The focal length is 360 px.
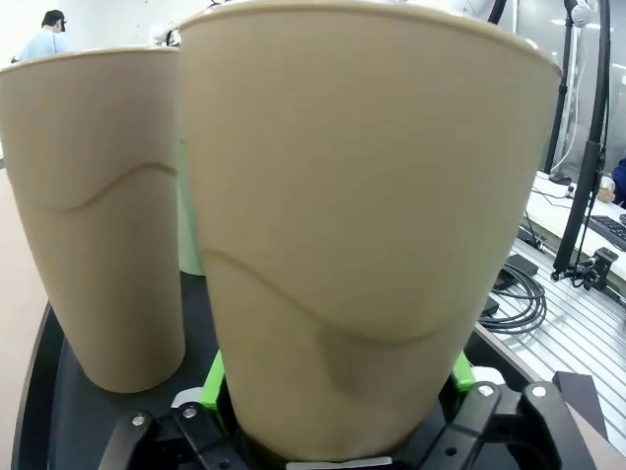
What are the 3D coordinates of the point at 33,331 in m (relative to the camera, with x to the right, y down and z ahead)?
(-0.191, 0.065, 0.184)

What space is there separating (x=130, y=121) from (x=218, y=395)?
9.2cm

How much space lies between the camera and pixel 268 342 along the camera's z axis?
0.070 metres

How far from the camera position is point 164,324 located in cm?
15.7

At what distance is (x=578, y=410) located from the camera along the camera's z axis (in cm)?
29.3

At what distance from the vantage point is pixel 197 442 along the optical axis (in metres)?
0.078

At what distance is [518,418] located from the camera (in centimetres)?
7.9

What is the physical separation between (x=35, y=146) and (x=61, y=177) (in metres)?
0.014

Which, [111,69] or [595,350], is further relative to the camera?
[595,350]

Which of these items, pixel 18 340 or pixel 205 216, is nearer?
pixel 205 216

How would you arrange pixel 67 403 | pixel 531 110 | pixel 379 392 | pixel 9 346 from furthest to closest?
pixel 9 346
pixel 67 403
pixel 379 392
pixel 531 110

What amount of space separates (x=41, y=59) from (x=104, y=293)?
0.091 meters

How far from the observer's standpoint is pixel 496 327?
16.85 inches

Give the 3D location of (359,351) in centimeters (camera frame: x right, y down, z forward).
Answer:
(0.9, 2.3, 6.7)

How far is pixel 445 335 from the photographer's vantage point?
0.072m

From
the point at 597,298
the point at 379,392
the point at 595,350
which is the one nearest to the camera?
the point at 379,392

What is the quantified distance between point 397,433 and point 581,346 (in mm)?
507

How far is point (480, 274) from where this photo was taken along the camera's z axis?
0.065 m

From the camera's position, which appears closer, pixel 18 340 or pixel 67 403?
pixel 67 403

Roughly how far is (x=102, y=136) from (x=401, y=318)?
103 millimetres

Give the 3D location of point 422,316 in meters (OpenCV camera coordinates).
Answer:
(0.021, 0.016, 0.065)

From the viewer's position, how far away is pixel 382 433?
0.085 m

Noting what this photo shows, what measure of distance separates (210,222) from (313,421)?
0.053m
